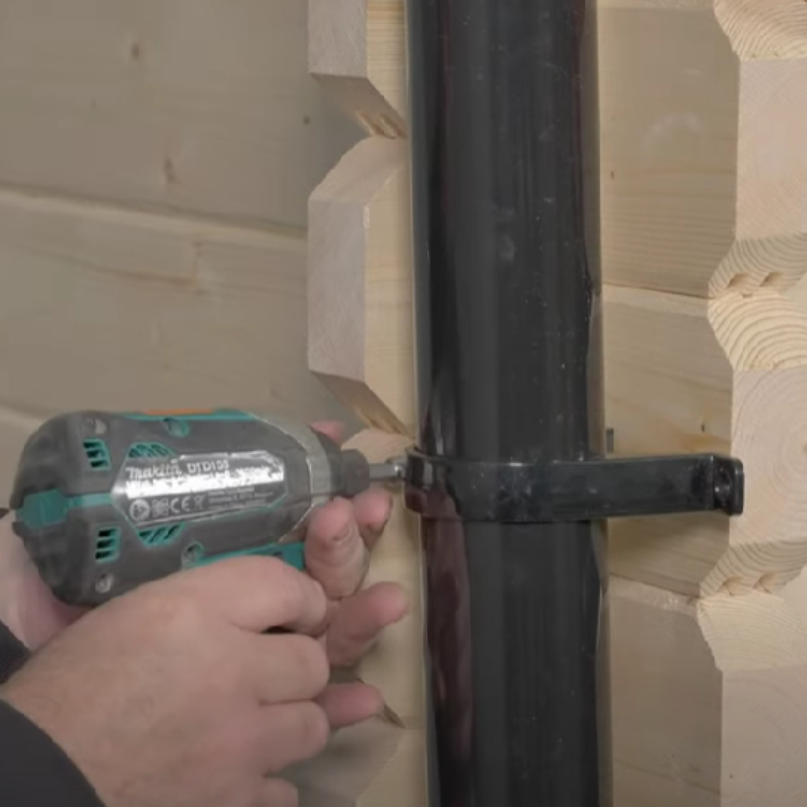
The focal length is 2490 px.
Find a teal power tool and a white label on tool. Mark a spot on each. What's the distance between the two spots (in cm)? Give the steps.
Teal power tool: pixel (171, 493), depth ~ 87.9 cm
White label on tool: pixel (197, 486), depth ~ 88.3 cm
Offset across the image ~ 0.9 cm
Depth offset = 88.3 - 87.9 = 0.4 cm
Distance = sqrt(offset across the image**2 + depth offset**2) = sqrt(0.9**2 + 0.4**2) = 1.0 cm
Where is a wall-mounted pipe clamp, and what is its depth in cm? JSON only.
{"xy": [572, 487], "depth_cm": 88.8}
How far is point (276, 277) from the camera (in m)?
1.162
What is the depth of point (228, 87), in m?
1.167
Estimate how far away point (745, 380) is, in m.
0.877
